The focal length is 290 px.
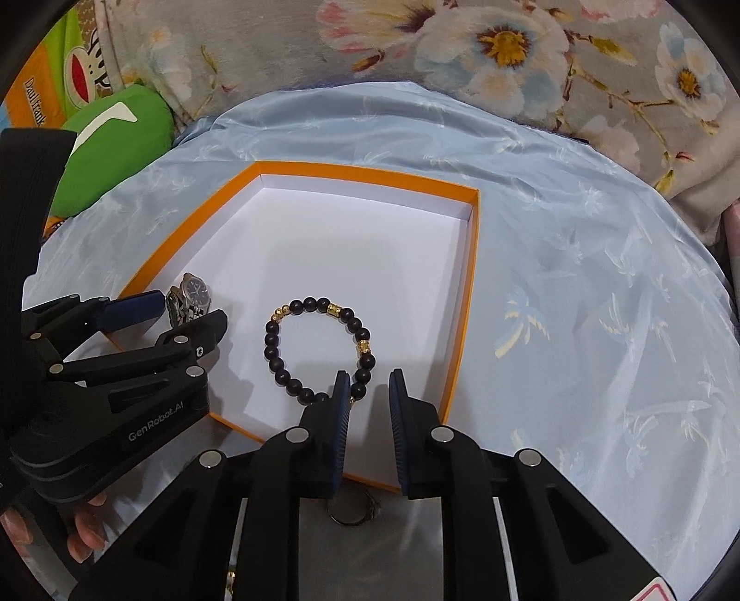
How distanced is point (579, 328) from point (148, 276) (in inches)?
11.91

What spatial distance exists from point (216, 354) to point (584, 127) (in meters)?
0.54

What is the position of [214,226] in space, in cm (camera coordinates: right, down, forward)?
(-13.8, -7.4, 21.6)

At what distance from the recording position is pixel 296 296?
0.574 feet

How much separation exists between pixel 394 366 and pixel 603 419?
0.429ft

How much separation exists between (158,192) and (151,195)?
0.050 feet

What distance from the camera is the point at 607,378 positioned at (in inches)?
5.15

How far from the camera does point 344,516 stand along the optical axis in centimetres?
10.0

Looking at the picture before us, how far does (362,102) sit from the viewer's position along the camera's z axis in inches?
11.40

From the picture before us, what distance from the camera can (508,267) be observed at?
19.3 cm

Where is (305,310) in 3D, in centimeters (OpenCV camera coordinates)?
(-4.0, 0.0, 16.8)

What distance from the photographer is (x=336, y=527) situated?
0.10 metres

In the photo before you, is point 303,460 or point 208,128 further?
point 208,128

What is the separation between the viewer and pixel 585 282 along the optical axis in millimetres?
177

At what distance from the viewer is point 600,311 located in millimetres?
159

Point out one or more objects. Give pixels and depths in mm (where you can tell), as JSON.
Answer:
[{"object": "box", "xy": [466, 296], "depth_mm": 152}, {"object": "ring", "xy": [354, 508]}]

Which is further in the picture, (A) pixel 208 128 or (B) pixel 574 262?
(A) pixel 208 128

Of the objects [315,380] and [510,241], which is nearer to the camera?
[315,380]
